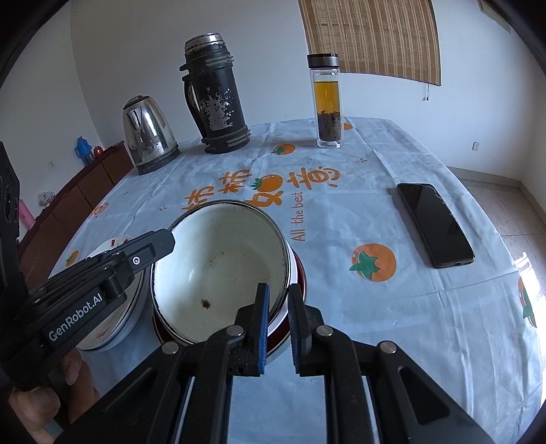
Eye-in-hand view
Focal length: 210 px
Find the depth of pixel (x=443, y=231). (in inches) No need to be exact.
approximately 8 inches
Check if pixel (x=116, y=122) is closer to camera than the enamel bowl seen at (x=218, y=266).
no
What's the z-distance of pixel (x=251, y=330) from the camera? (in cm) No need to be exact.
approximately 8 centimetres
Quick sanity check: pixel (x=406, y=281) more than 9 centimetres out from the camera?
yes
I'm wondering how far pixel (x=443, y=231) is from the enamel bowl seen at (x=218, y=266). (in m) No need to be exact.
approximately 0.28 metres
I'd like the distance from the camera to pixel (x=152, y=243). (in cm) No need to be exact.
approximately 12 centimetres
